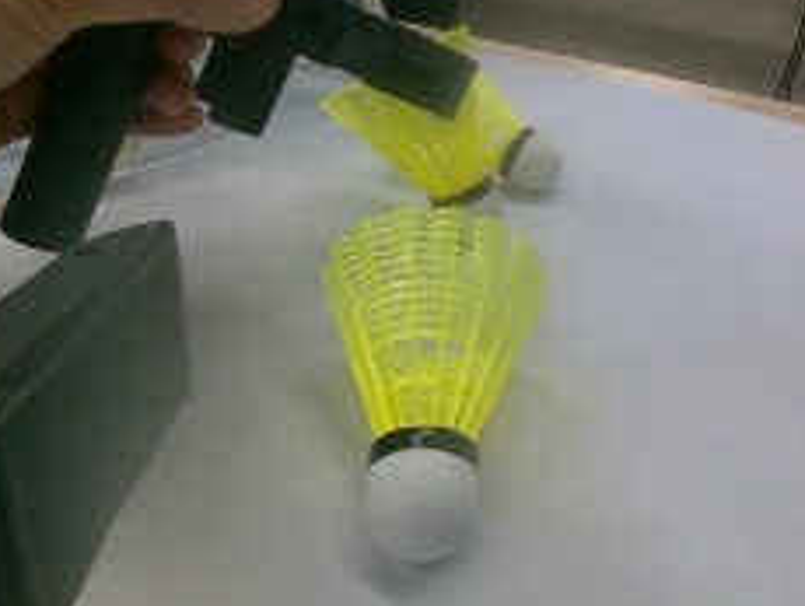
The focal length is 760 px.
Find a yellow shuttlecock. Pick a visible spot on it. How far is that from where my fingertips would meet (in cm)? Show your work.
Where the fingertips would meet: at (527, 243), depth ~ 11.2 cm
Yellow shuttlecock: at (435, 278), depth ~ 20.1 cm
Ahead = object depth - fingertip depth = 20.1 - 11.2 = 8.9 cm
Right of the fingertips ~ -1.7 cm
Down from the fingertips ~ 1.5 cm
Straight-line distance = sqrt(ahead**2 + right**2 + down**2) = sqrt(8.9**2 + (-1.7)**2 + 1.5**2) = 9.2 cm
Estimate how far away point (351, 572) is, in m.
0.172
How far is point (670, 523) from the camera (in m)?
0.187
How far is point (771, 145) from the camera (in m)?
0.411
